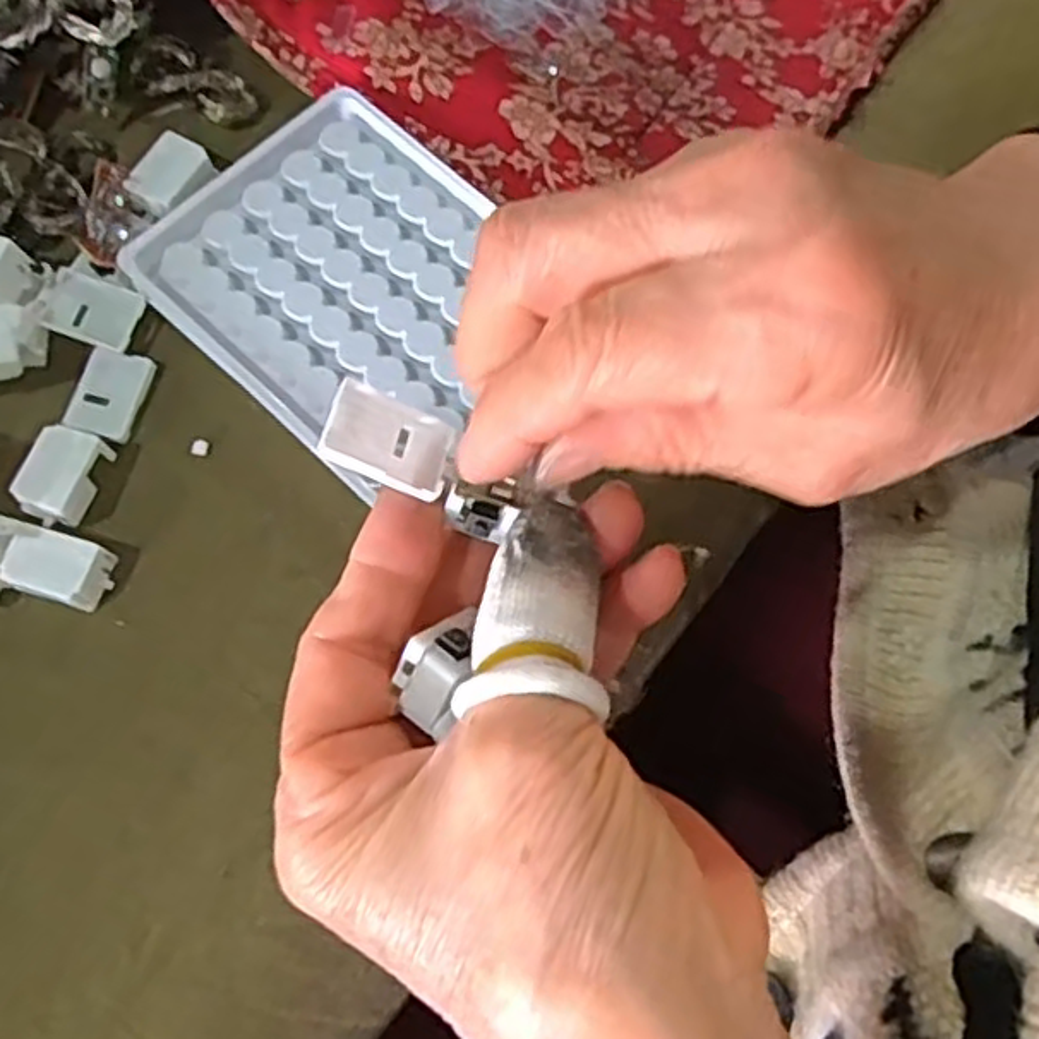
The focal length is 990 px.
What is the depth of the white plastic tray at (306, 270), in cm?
29.9
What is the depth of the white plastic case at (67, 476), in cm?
28.3
